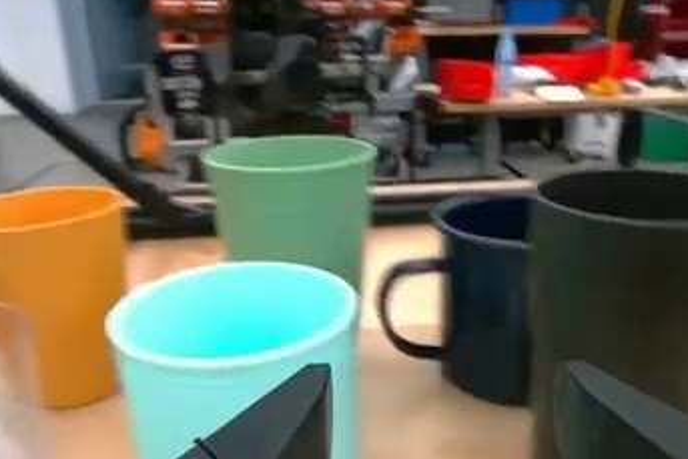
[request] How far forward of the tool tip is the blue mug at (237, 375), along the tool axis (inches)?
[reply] 3.0 inches
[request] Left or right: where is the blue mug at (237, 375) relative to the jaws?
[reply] left
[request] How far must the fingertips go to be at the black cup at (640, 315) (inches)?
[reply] 4.4 inches
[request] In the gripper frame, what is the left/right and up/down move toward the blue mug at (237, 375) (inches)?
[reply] left: 2.1 inches, down: 1.6 inches
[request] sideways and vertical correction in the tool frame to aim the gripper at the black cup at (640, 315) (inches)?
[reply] right: 2.7 inches, down: 1.0 inches
